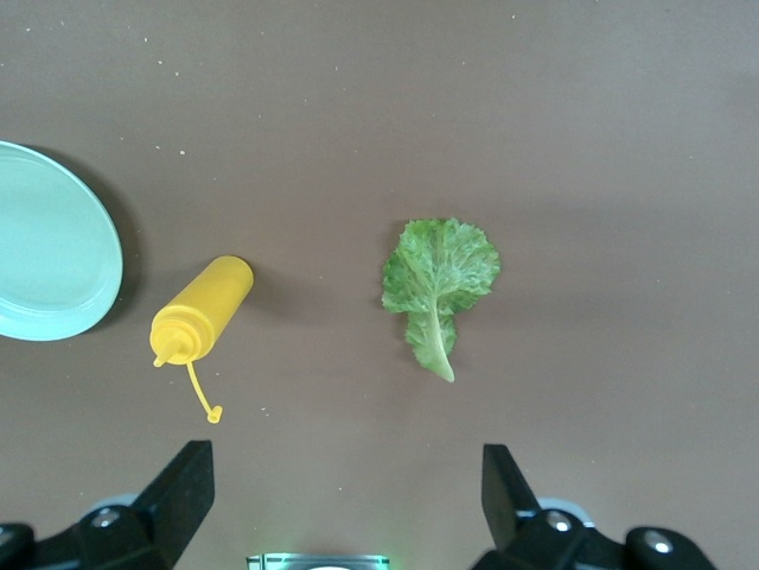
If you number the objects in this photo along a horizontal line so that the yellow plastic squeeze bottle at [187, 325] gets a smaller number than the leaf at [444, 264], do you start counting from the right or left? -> left
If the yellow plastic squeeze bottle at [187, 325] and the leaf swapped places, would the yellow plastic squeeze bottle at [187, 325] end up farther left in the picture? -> no
